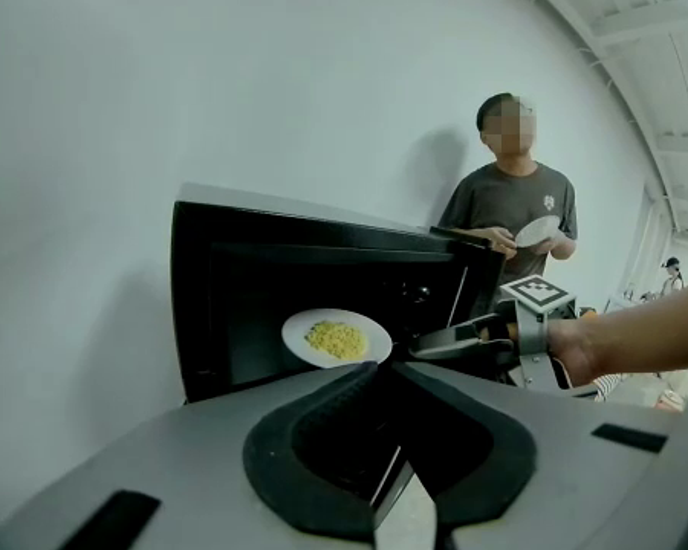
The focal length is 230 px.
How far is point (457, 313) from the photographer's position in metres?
0.36

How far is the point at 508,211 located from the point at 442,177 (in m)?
0.38

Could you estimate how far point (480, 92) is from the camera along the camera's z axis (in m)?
0.83

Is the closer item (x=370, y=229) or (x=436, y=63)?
(x=370, y=229)

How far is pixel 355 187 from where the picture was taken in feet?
2.94

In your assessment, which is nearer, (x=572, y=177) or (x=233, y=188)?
(x=233, y=188)

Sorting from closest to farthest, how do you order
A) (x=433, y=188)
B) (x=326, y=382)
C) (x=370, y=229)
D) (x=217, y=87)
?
(x=326, y=382) < (x=370, y=229) < (x=217, y=87) < (x=433, y=188)

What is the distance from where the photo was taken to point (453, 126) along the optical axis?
0.88 metres

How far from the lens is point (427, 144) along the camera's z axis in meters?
0.89

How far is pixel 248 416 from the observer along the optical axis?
0.07 metres

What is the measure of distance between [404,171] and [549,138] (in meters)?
1.15

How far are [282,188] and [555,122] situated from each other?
178.7 cm

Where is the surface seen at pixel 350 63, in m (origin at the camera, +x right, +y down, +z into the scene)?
(-0.007, -0.839, 0.706)

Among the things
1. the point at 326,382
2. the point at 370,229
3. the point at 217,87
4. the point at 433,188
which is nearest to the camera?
the point at 326,382

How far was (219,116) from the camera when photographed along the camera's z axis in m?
0.67

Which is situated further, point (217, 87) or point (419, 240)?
point (217, 87)

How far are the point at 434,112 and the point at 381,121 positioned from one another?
0.916ft

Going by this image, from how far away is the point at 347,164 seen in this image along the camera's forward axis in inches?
33.74

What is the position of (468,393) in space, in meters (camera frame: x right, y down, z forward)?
(0.044, 0.045, 0.073)

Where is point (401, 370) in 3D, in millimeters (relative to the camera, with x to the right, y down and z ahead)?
(25, 44, 101)

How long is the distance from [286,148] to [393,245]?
2.514ft

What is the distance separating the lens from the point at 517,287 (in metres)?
0.21

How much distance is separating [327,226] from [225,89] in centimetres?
88.3
